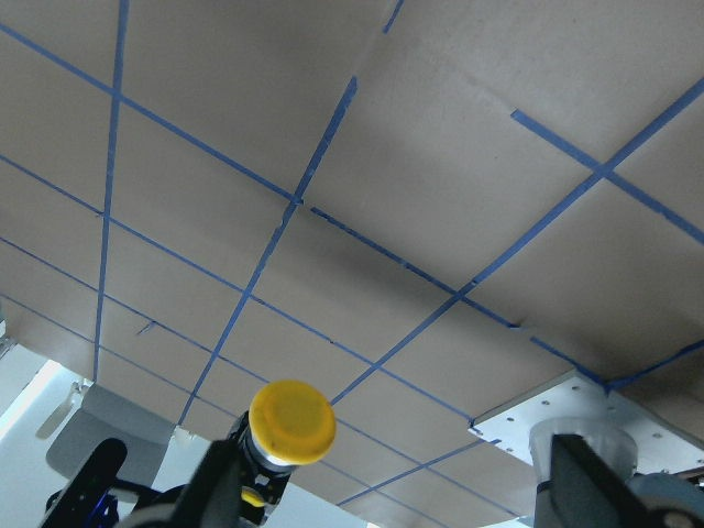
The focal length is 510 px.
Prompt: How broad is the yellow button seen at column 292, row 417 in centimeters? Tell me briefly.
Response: Just about 4.7 centimetres.

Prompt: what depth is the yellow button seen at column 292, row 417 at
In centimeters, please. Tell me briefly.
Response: Approximately 28.7 centimetres.

